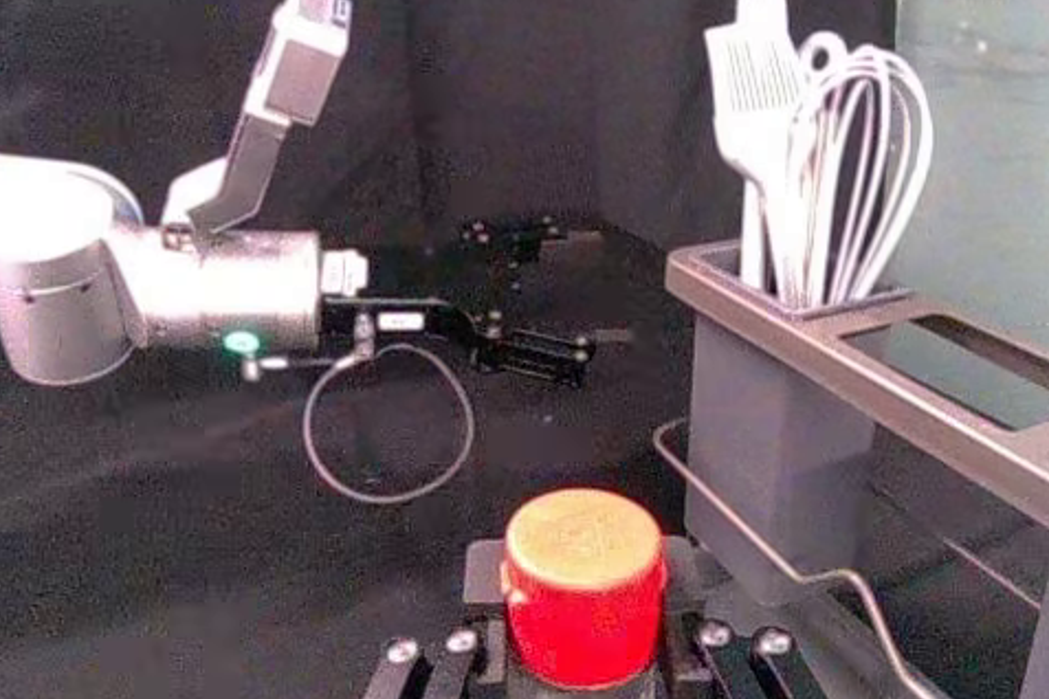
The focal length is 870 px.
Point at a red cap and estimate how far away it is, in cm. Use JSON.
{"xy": [583, 583], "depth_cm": 12.4}
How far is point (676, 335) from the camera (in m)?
0.637
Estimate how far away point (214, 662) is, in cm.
34.3
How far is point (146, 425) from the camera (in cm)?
51.5
